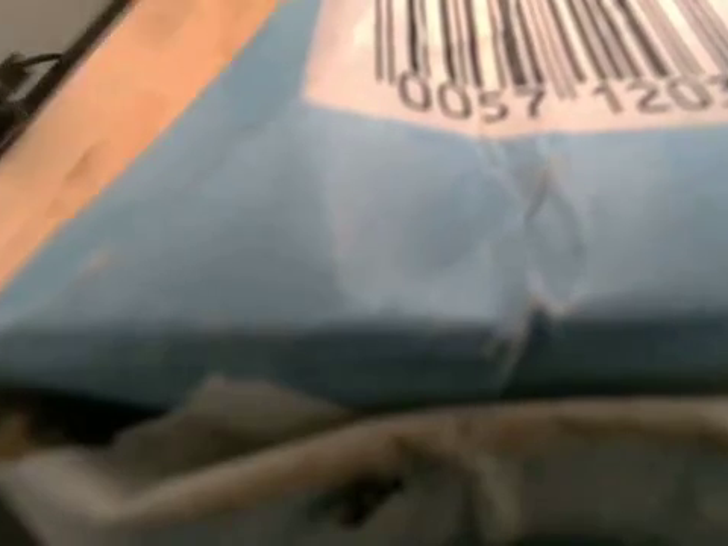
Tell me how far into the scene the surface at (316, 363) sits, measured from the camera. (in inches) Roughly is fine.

About 2 inches

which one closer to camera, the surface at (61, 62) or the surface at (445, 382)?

The surface at (445, 382)

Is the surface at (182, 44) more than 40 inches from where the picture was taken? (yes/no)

No

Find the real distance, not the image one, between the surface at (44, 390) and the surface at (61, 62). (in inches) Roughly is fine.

About 21 inches

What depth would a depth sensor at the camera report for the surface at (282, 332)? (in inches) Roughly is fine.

About 2 inches

